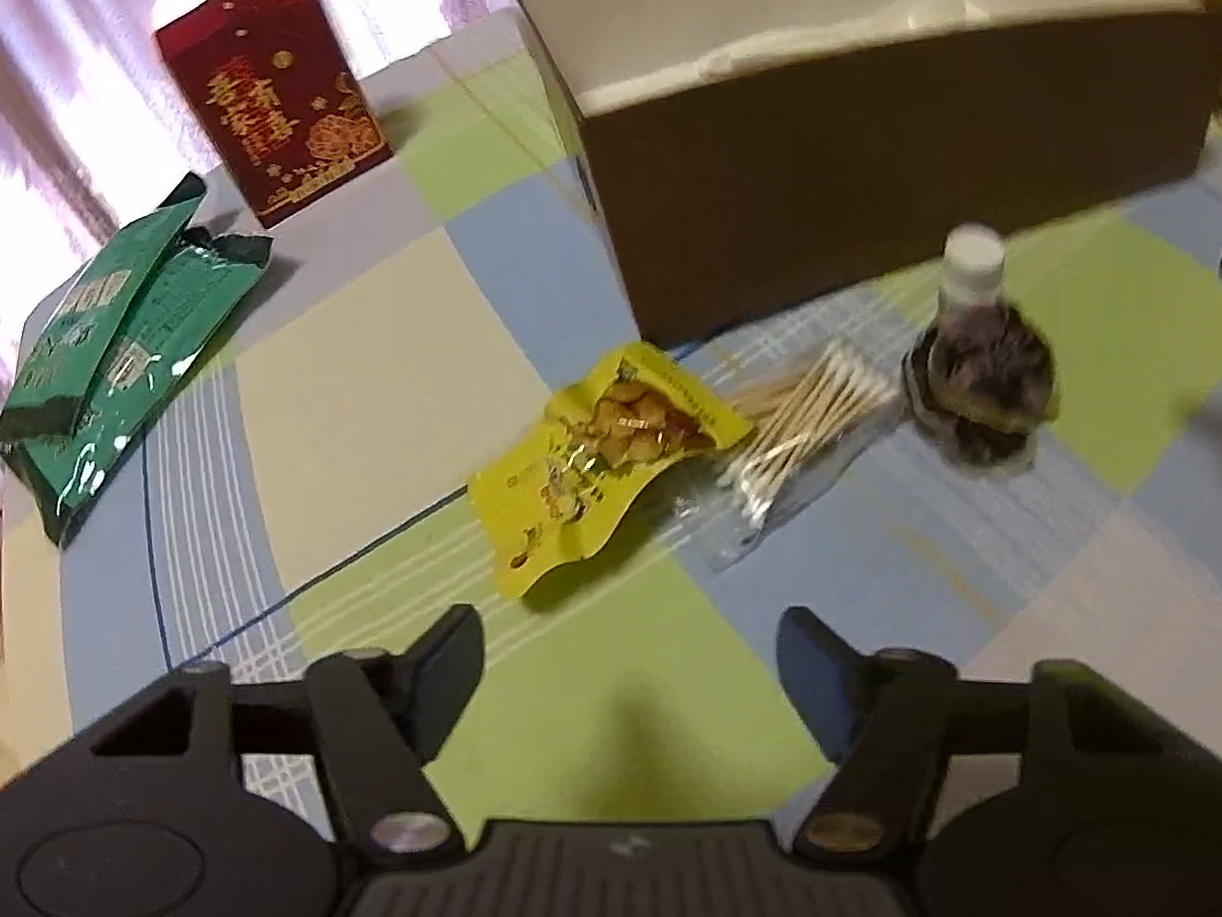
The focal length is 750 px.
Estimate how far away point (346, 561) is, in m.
0.30
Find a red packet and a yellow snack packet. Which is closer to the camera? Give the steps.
Red packet: pixel (255, 60), depth ~ 37.7 cm
Yellow snack packet: pixel (553, 500), depth ~ 28.4 cm
Comparison: 28.4 < 37.7
Closer: yellow snack packet
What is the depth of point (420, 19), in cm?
131.1
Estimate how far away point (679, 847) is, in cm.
5.9
